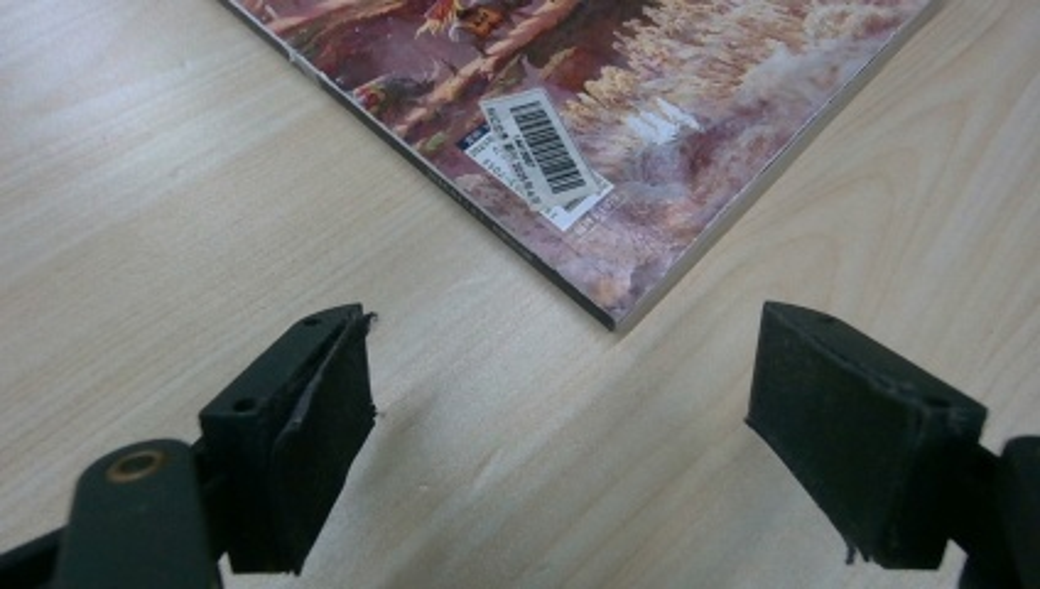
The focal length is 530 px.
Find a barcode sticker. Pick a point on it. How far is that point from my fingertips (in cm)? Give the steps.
Where the fingertips would meet: pixel (565, 330), depth ≈ 11.4 cm
Barcode sticker: pixel (550, 170), depth ≈ 13.8 cm
Forward = object depth - fingertip depth = 13.8 - 11.4 = 2.4 cm
Right of the fingertips ≈ -0.2 cm
Down from the fingertips ≈ -4.0 cm
Total distance = √(forward² + right² + down²) = √(2.4² + (-0.2)² + (-4.0)²) = 4.7 cm
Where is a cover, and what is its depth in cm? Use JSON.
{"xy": [604, 119], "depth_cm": 14.7}
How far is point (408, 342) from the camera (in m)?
0.123
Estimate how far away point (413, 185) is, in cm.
14.4
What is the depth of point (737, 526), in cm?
10.7
